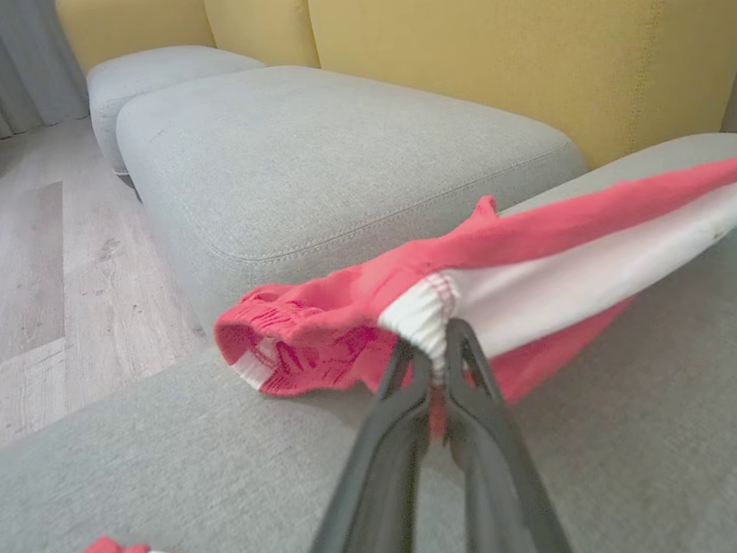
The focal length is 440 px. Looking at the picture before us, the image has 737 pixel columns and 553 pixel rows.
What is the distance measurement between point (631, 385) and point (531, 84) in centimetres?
67.1

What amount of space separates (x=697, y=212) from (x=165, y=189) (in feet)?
2.232

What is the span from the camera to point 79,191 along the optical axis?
1751mm

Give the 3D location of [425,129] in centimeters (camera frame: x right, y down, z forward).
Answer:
(8.3, -20.9, 62.7)

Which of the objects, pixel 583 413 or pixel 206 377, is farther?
pixel 206 377

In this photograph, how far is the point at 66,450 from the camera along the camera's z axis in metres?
0.244

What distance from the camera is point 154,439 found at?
0.231 m

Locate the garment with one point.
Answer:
[560, 270]

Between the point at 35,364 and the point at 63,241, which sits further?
the point at 63,241

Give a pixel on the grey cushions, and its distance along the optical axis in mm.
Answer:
(329,162), 569 mm

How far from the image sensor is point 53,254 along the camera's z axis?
1341 mm

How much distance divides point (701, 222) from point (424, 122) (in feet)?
1.747

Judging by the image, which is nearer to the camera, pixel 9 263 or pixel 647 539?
pixel 647 539

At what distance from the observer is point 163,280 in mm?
1121

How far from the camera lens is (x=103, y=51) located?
2.224 metres

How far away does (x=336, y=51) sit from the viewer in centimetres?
130.9

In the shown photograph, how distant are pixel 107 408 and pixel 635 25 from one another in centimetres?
71.9

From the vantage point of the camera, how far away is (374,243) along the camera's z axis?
0.484m

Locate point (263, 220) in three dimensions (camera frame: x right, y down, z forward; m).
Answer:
(-0.109, -0.060, 0.492)
